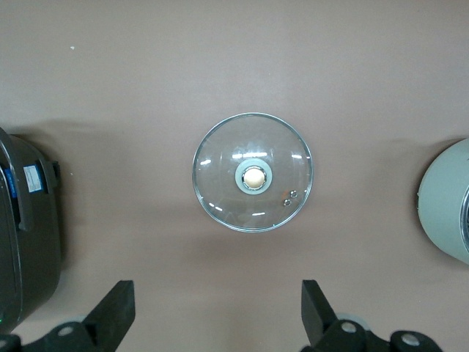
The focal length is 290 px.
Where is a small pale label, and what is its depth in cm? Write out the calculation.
Location: (34, 179)
Endpoints: (30, 165), (36, 191)
Size in pixels = √((36 − 30)² + (191 − 165)²) = 27 px
Physical size ≈ 4.5 cm
Depth = focal length × physical size / size in pixels = 290 × 4.5 / 27 = 48.3 cm
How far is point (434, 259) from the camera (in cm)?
58.5
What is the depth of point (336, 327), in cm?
10.5
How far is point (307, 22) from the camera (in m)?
0.525
